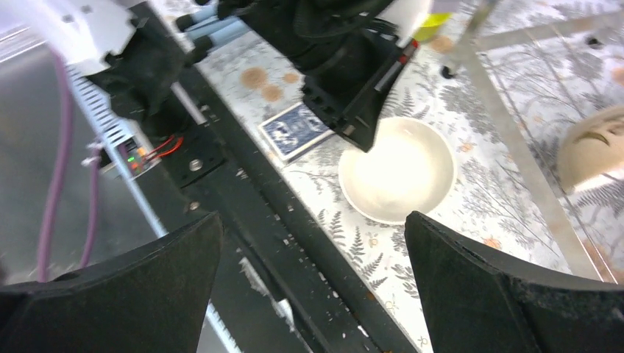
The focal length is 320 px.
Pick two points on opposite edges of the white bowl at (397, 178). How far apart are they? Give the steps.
True size ≈ 11.5 cm
Edges: (355, 208), (441, 135)
Apparent size = √((441 - 355)² + (208 - 135)²) = 113 px
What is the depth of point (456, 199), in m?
0.409
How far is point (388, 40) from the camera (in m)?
0.255
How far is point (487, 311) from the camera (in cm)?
7.9
